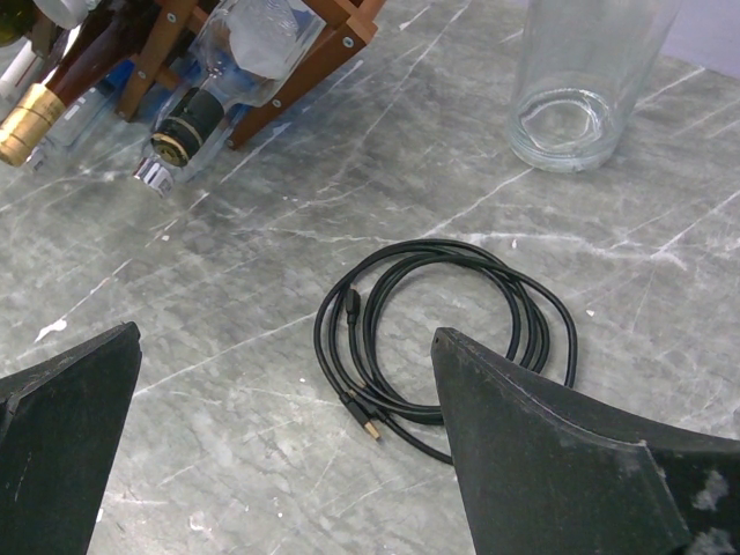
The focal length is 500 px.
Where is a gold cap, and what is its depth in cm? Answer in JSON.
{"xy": [29, 124], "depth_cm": 38.6}
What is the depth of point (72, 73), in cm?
40.2
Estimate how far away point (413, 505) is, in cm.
33.0
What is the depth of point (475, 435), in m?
0.111
